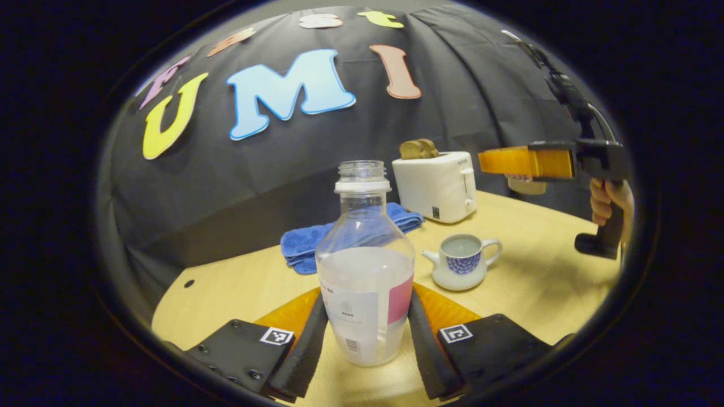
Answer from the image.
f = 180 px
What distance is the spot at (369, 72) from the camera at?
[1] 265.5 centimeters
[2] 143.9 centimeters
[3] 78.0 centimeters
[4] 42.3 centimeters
4
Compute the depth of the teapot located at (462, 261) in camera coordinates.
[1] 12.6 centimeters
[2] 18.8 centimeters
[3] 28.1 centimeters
2
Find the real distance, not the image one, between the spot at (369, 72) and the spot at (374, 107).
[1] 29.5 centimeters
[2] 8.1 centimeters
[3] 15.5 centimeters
3
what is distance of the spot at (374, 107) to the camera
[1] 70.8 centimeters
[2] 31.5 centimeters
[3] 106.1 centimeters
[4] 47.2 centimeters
4
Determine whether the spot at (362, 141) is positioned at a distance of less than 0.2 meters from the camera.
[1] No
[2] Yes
1
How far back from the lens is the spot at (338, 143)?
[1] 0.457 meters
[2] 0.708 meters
1
